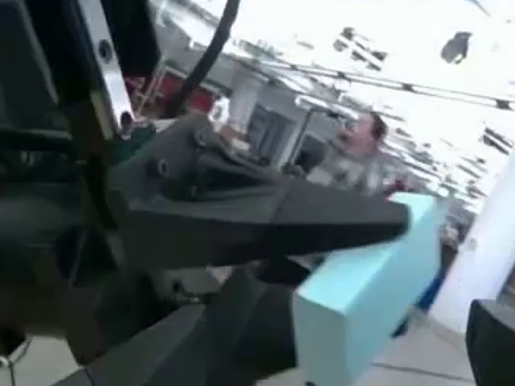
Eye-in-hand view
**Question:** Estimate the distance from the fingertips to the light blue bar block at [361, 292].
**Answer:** 2.9 cm

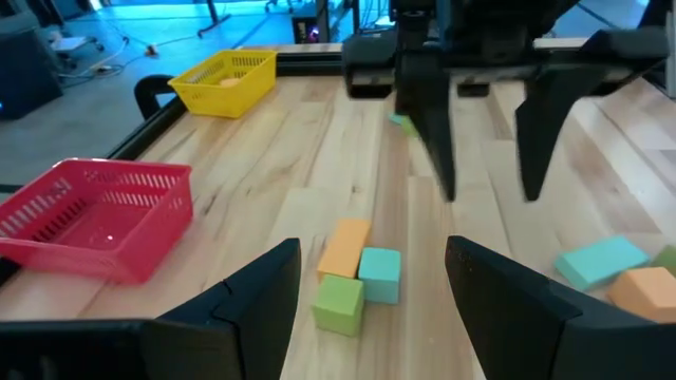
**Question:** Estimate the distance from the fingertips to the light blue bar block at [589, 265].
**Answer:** 23.9 cm

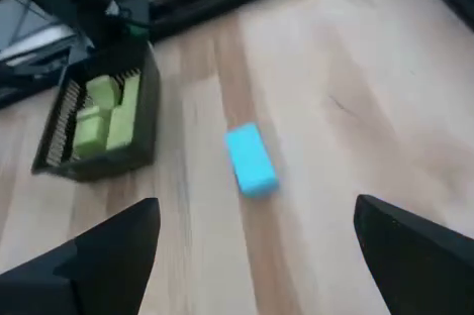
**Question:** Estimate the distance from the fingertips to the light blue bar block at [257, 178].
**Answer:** 14.6 cm

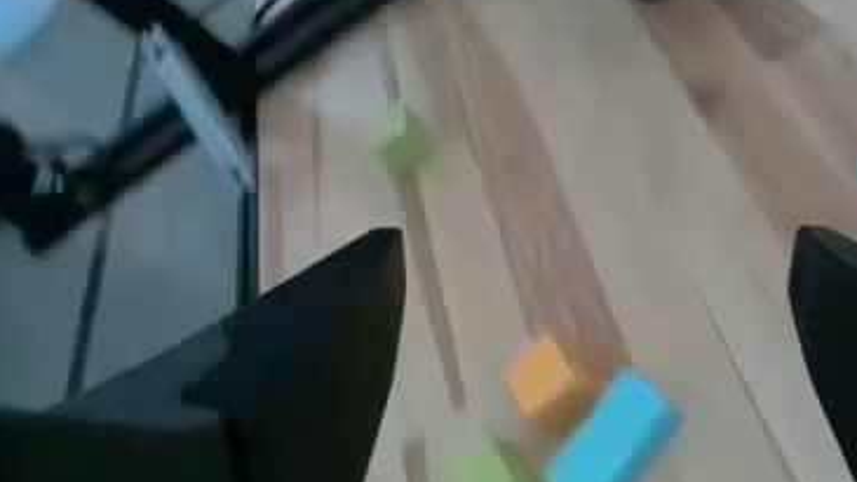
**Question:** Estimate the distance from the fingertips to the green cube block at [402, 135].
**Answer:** 40.1 cm

